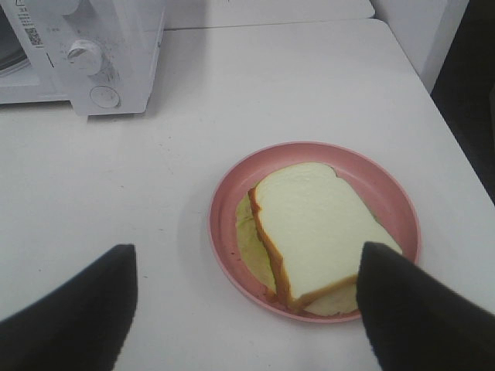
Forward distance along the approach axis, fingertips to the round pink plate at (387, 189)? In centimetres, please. 27.7 cm
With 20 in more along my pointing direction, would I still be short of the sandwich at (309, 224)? No
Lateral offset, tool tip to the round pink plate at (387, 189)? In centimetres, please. 15.6 cm right
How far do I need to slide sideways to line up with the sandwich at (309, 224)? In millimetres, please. 61 mm right
